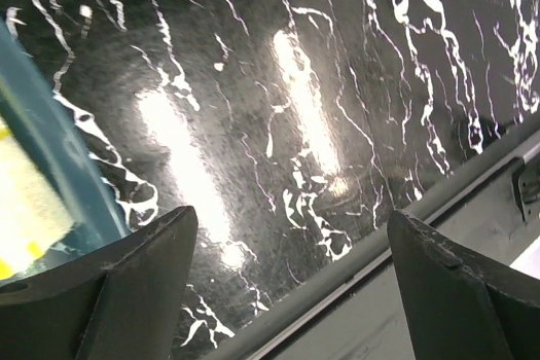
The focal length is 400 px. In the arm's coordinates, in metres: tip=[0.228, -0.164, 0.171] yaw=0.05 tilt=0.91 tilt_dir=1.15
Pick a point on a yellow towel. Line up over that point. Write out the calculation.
Yellow towel: pixel (18, 216)
Going straight down, the gripper lands at: (179, 176)
Gap right in the picture ≈ -0.094 m
Gap up in the picture ≈ -0.011 m
Picture right, in the arm's axes = (cos(yaw), sin(yaw)) = (cos(0.05), sin(0.05)) = (0.999, 0.050)
Picture up, in the arm's axes = (-sin(yaw), cos(yaw)) = (-0.050, 0.999)
Move = gap right × picture right + gap up × picture up = -0.094 × (0.999, 0.050) + (-0.011) × (-0.050, 0.999) = (-0.093, -0.016) m
New position = tip + move = (0.228, -0.164) + (-0.093, -0.016) = (0.135, -0.180) m
Length of the move = √((-0.093)² + (-0.016)²) = 0.094 m
Lined up already (within 0.02 m)? 0.094 ≥ 0.02, so no
